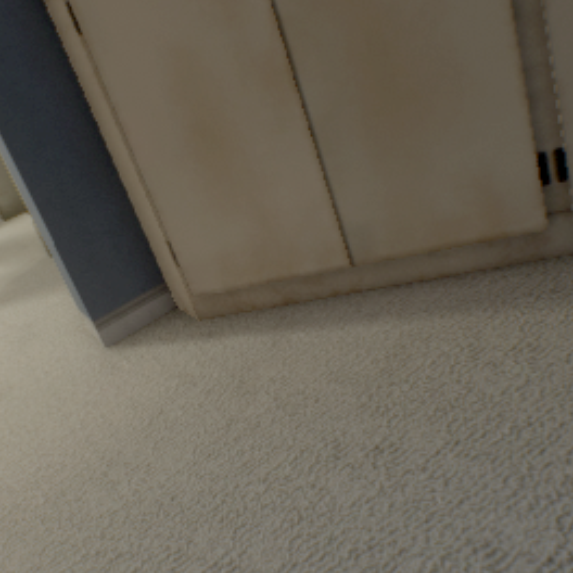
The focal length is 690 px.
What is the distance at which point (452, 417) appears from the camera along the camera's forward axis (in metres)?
1.18

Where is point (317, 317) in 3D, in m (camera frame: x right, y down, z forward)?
(0.06, 0.07, 1.58)

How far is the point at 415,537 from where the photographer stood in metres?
0.99

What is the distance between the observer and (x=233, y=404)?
4.53 ft

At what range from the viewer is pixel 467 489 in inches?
40.8

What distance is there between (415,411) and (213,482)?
1.20 ft

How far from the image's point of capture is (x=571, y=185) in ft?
4.63

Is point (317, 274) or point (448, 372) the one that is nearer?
point (448, 372)

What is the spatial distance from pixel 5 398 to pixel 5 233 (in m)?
1.62

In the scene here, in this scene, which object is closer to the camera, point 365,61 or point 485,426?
point 485,426

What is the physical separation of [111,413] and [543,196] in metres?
0.99

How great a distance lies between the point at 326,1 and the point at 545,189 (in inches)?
22.1

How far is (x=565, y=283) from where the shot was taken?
1421 millimetres

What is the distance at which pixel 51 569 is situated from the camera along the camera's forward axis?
111 cm

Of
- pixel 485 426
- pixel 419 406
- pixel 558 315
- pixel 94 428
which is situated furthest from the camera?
pixel 94 428

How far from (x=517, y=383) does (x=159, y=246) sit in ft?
2.91

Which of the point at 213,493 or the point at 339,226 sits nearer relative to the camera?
the point at 213,493

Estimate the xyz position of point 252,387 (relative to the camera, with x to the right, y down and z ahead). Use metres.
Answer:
(-0.08, 0.21, 1.41)

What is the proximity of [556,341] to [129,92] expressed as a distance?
0.95 metres

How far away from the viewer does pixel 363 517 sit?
3.41 feet

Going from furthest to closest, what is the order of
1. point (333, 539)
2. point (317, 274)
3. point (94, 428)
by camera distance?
point (317, 274)
point (94, 428)
point (333, 539)

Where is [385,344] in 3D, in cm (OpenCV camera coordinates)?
(18, 11, 141)

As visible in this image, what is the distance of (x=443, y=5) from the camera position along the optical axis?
128cm
